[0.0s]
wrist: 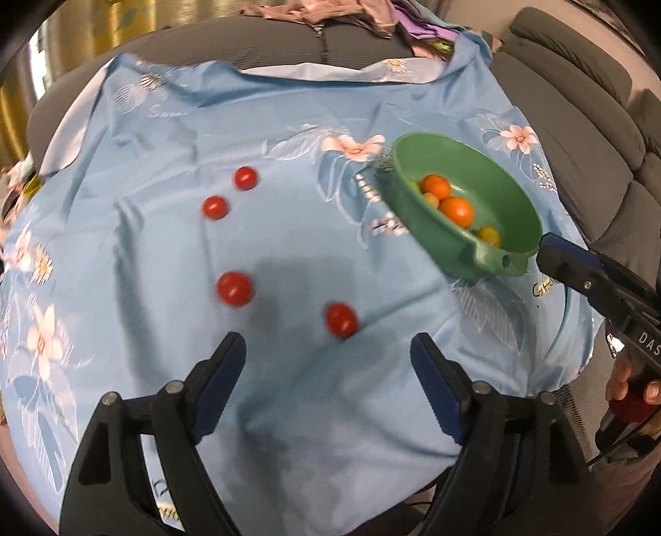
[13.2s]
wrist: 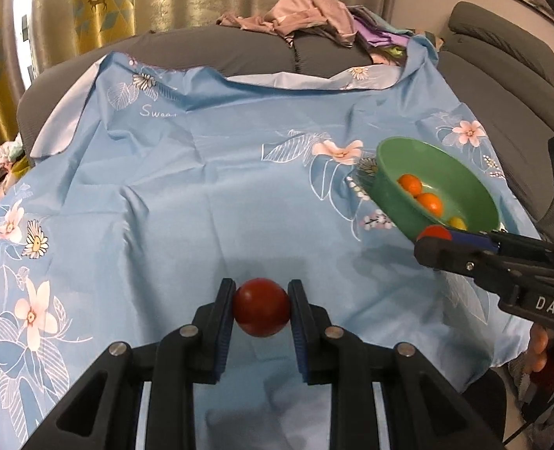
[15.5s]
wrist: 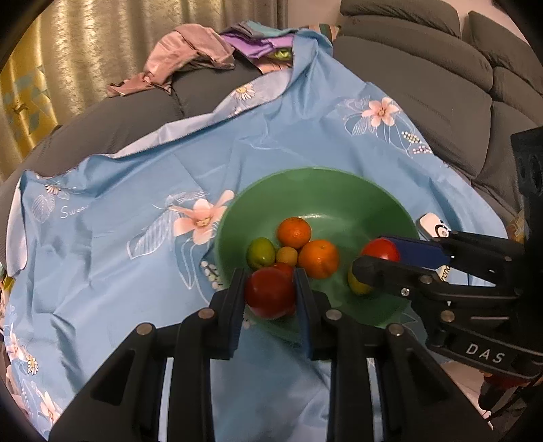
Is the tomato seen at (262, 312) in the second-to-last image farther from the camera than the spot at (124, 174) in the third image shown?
no
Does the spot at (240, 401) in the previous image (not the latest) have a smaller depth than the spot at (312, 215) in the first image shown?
yes
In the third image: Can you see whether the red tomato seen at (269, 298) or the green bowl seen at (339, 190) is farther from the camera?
the green bowl
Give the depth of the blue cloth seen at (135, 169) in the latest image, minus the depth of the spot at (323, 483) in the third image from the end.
11.3 inches
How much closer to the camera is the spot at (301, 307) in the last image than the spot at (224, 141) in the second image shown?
11.2 inches
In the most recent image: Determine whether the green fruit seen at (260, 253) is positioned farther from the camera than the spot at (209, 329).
yes
